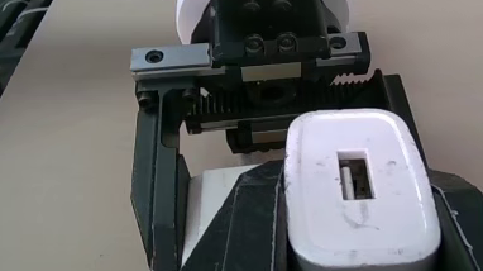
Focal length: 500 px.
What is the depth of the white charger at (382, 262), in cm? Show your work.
True size ≈ 2.0 cm
Edges: (294, 266), (436, 261)
Apparent size = √((436 - 294)² + (266 - 261)²) = 142 px
Depth = focal length × true size / apparent size = 500 × 2.0 / 142 = 7.0 cm
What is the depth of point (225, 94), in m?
0.162
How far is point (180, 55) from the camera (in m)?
0.154
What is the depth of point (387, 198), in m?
0.075
